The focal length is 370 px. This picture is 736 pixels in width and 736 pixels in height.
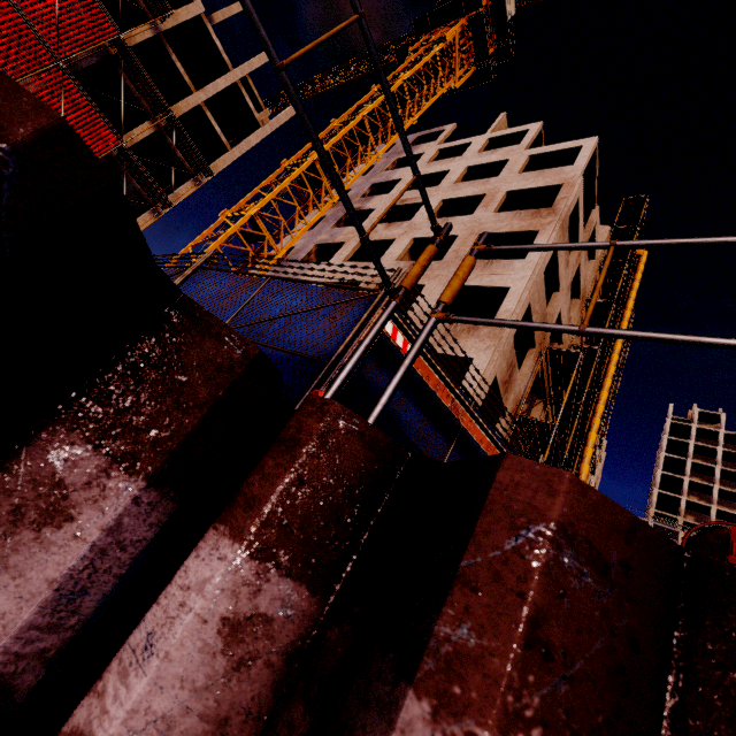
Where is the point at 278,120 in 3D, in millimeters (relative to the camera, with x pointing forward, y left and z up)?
(31406, 7606, 21150)

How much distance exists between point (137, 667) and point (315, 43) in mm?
1756

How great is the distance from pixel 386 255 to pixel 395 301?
2004 cm

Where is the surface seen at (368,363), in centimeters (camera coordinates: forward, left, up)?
(409, -1, 4)

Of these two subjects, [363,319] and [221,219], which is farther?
[221,219]

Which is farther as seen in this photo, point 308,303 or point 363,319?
point 308,303

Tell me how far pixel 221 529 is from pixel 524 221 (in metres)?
20.1

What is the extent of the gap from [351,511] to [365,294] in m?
3.71

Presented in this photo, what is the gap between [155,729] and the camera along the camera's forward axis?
1.97 feet

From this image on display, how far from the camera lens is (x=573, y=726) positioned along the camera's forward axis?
44 centimetres

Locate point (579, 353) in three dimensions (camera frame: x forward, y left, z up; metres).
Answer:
(16.77, -9.61, 0.65)

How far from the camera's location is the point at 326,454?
0.82 metres

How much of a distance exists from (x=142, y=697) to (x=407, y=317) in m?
4.03

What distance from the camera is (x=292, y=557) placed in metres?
0.74

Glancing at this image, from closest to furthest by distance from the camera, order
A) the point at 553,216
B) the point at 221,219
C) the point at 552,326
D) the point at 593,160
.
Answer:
the point at 552,326 < the point at 553,216 < the point at 221,219 < the point at 593,160

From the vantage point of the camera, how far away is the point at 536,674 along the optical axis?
455 millimetres

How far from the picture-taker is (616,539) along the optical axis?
0.55 metres

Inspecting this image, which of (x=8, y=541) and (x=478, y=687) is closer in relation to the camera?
(x=478, y=687)

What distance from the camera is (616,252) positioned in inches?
1116

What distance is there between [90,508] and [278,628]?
41cm

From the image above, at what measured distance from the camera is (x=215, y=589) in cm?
69

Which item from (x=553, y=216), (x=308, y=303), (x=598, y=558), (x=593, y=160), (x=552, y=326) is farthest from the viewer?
(x=593, y=160)

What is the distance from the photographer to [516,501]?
0.57m
